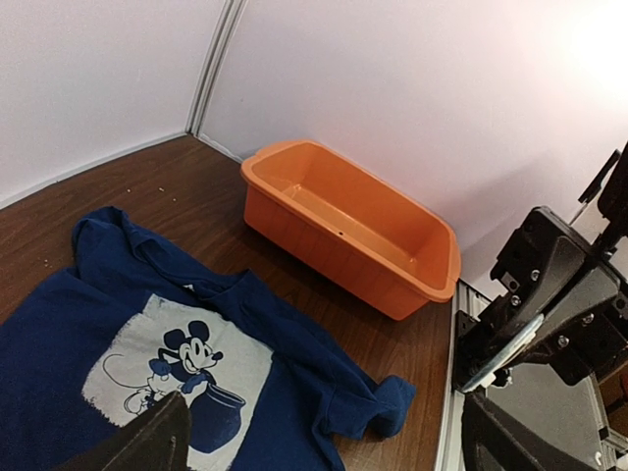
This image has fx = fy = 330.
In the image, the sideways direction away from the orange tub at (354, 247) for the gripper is left.
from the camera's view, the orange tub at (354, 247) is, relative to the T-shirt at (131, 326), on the right.
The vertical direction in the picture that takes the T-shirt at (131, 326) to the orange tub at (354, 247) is up.
